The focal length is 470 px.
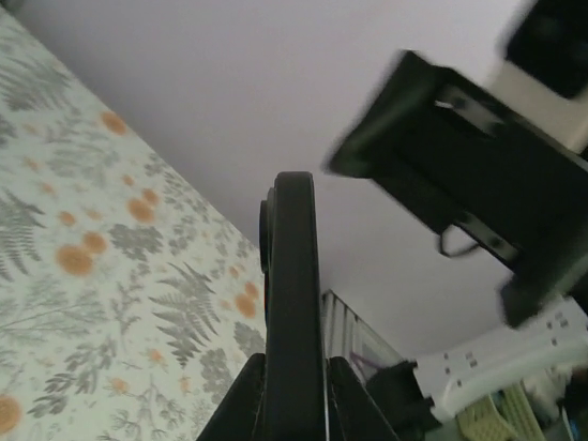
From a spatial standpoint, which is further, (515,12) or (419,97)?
(515,12)

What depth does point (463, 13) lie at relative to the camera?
2.174ft

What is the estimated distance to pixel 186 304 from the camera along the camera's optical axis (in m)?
0.573

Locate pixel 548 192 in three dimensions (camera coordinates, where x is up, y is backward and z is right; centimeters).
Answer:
(1.3, -21.1, 11.6)

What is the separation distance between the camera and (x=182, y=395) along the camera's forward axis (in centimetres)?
48.1

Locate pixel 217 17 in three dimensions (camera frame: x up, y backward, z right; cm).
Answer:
(31.2, -70.4, -11.7)

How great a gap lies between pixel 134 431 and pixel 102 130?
1.412 ft

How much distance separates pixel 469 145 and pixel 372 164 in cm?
4.9

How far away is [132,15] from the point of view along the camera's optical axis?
716mm

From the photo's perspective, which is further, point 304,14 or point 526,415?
point 526,415

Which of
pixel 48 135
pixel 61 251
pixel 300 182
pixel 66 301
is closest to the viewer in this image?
pixel 300 182

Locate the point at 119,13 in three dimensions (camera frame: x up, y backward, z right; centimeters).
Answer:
(32.5, -71.6, -27.4)

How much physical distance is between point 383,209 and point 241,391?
0.748 metres

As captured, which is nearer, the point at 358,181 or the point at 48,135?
the point at 48,135

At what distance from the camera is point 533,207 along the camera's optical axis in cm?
21.7

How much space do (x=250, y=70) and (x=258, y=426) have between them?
72.1 cm

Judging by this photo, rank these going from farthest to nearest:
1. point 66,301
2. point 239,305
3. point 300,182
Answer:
point 239,305 → point 66,301 → point 300,182

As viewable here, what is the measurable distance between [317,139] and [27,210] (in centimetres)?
44.5

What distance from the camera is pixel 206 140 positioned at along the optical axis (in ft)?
2.584

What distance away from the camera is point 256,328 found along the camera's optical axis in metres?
0.646

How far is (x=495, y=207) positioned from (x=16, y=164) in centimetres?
49.6

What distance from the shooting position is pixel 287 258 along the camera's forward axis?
76 mm

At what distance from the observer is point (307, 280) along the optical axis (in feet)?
0.234
